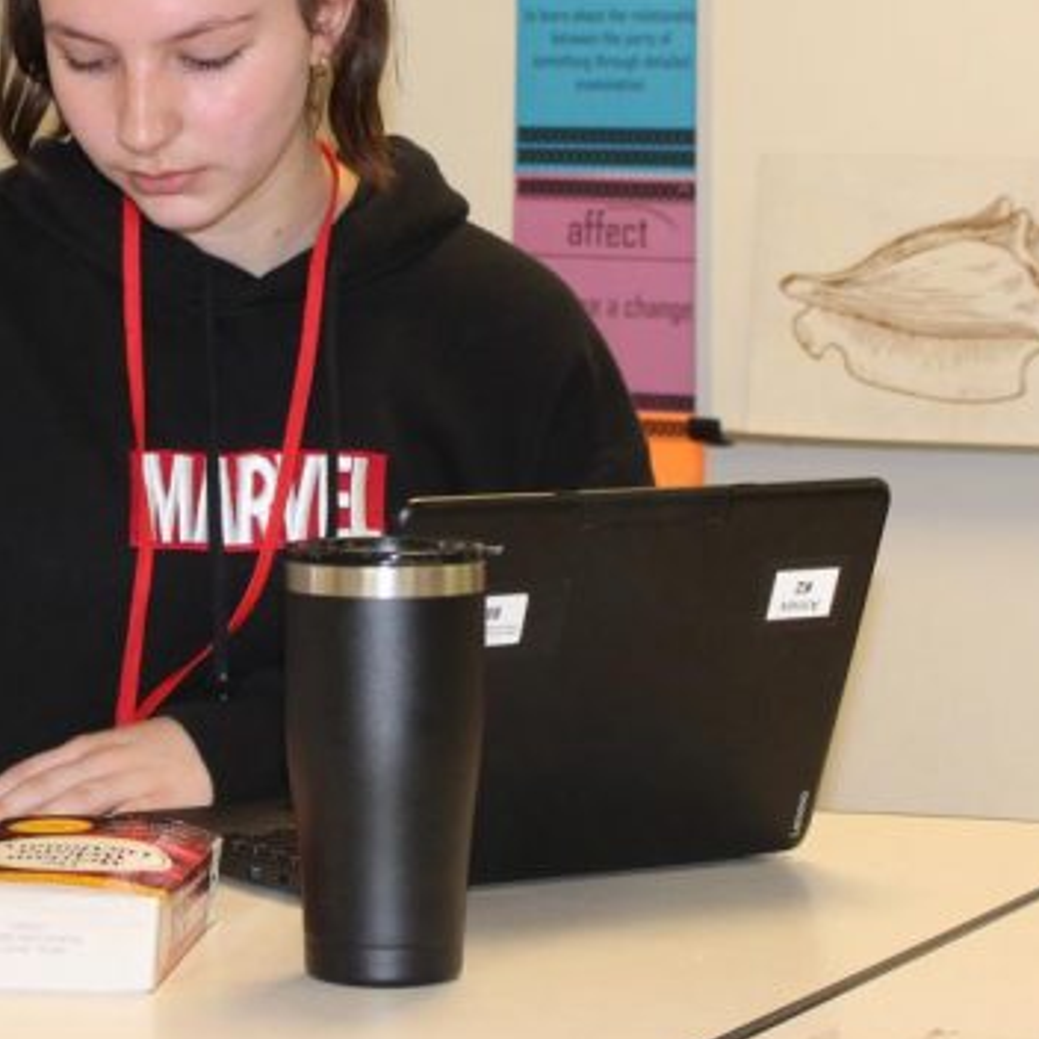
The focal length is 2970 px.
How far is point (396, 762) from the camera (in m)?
1.225
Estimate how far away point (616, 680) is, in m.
1.414
